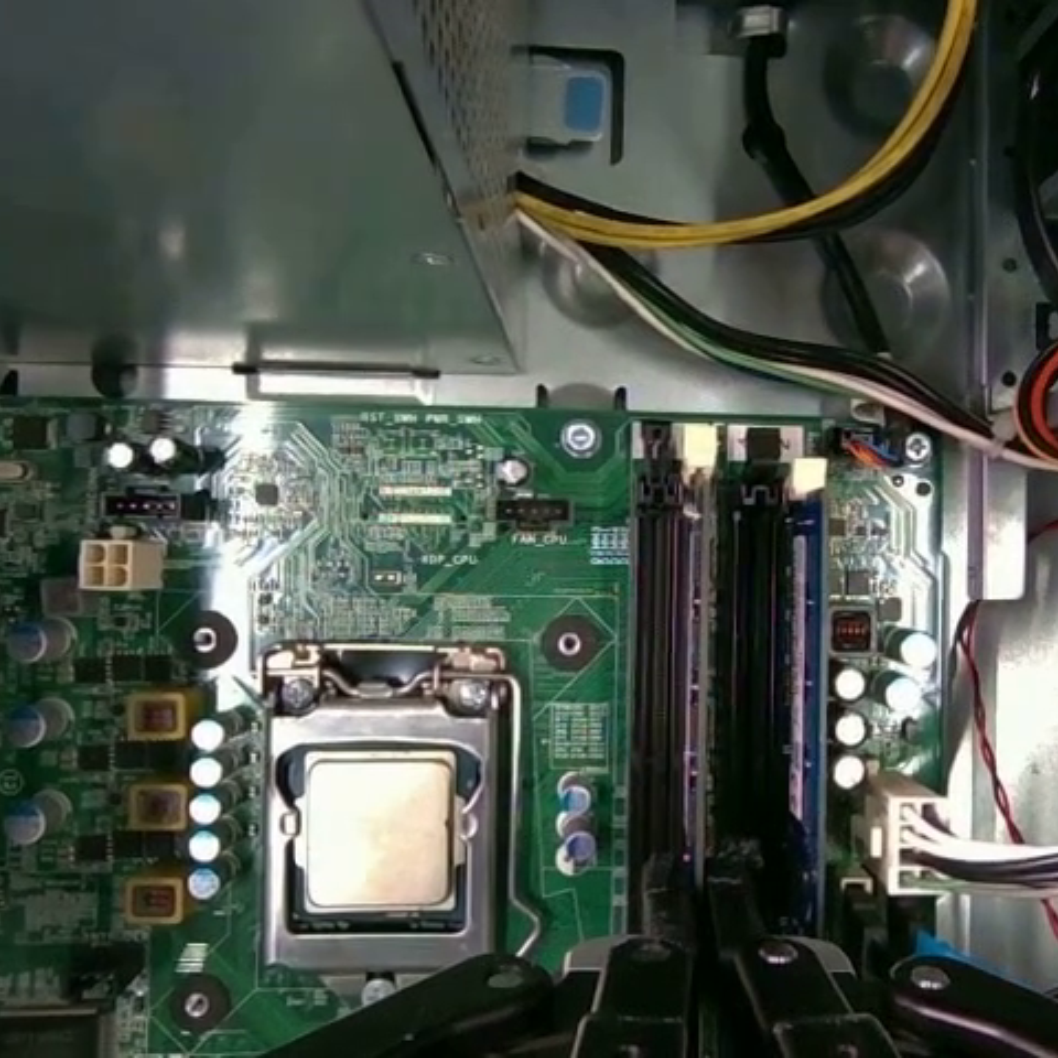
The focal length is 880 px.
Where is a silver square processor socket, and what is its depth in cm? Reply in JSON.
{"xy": [375, 847], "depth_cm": 17.6}
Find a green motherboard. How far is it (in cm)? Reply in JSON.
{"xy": [135, 549], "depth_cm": 17.2}
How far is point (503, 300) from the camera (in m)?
0.15
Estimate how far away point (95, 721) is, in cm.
17.9
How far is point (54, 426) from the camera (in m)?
0.18
